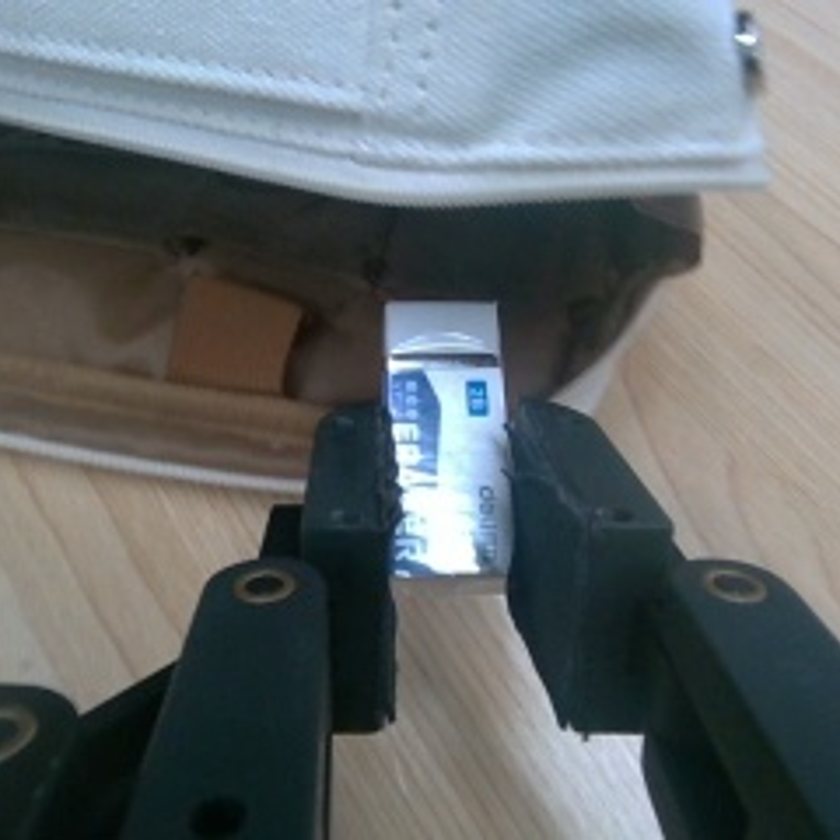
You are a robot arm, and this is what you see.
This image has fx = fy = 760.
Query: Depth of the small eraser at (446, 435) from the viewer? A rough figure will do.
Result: 9 cm
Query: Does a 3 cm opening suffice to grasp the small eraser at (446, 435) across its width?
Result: yep
